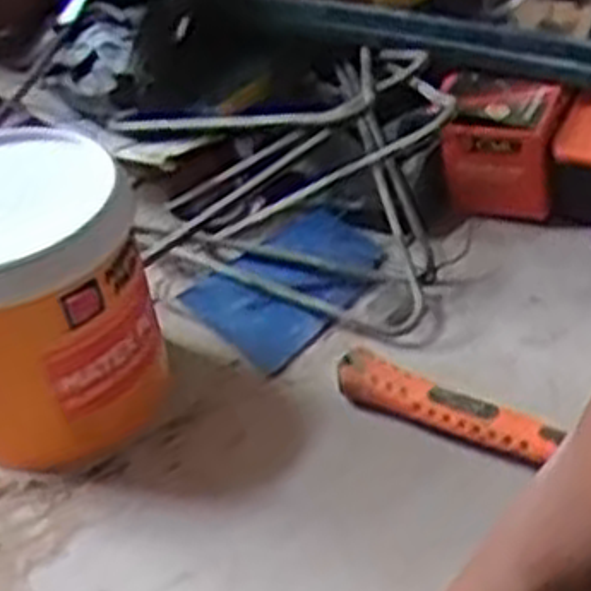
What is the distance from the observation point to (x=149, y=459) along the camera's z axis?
0.788 m

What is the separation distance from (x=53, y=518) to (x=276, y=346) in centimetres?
19.5

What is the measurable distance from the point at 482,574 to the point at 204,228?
52.1 centimetres

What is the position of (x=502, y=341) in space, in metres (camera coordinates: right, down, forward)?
(0.144, 0.032, 0.827)

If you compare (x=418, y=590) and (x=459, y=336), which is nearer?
(x=418, y=590)

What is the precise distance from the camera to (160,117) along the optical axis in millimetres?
953

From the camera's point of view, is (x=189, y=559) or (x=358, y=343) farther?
(x=358, y=343)

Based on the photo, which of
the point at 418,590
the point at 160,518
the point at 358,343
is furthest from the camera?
the point at 358,343

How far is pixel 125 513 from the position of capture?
757 mm

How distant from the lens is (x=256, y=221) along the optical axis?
35.71 inches

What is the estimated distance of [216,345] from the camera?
0.851 metres

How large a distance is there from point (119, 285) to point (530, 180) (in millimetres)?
334

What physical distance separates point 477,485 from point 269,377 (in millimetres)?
180

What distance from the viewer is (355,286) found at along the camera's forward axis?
881mm

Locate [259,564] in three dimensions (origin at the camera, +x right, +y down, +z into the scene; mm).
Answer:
(-21, 160, 711)

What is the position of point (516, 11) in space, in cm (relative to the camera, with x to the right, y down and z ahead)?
(17.6, -22.6, 95.0)

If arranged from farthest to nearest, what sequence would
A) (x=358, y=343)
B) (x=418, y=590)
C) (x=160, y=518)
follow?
(x=358, y=343)
(x=160, y=518)
(x=418, y=590)

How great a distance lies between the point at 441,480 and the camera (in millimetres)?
729

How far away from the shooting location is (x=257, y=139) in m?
0.931

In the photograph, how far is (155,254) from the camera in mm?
899

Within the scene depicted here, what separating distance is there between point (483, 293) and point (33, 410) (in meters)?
0.328

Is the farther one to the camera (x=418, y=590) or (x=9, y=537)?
(x=9, y=537)

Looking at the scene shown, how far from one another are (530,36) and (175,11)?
279 mm
